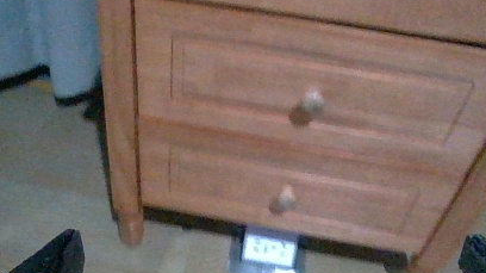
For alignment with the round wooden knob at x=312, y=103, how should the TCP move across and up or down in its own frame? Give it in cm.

right: 7.5; down: 12.5

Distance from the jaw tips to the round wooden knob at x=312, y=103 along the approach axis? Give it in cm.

35.4

